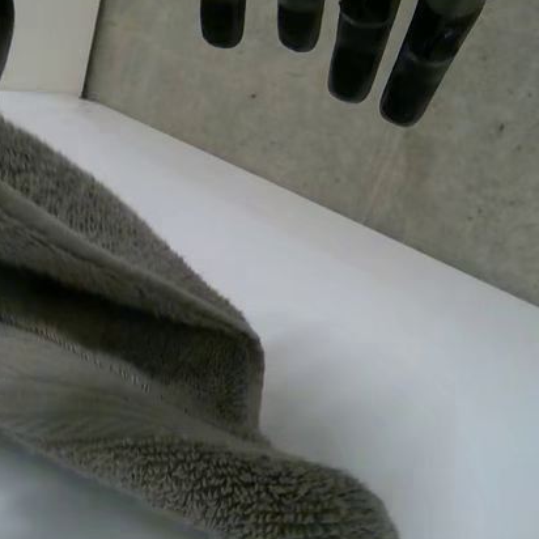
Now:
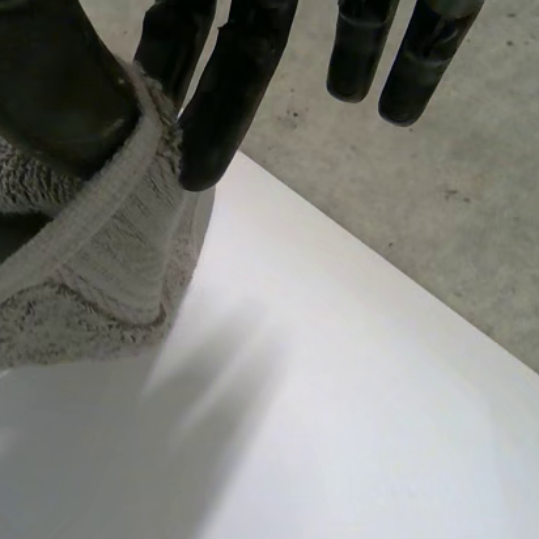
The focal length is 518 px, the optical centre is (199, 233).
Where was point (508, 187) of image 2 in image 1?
out of view
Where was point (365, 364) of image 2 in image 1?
out of view
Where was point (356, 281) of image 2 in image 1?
out of view
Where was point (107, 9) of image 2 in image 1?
[314, 160]
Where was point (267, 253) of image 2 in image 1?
out of view
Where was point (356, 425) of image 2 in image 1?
out of view
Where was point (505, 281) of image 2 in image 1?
out of view
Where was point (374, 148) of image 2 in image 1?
out of view
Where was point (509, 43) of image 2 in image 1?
out of view
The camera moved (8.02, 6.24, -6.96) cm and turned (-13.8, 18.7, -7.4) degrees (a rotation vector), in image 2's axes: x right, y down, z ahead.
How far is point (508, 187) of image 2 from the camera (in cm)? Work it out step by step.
Same point in image 1: out of view, so can't triangulate
Estimated depth ≈ 56.0 cm
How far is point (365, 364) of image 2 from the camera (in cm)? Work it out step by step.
Same point in image 1: out of view, so can't triangulate
Estimated depth ≈ 36.3 cm
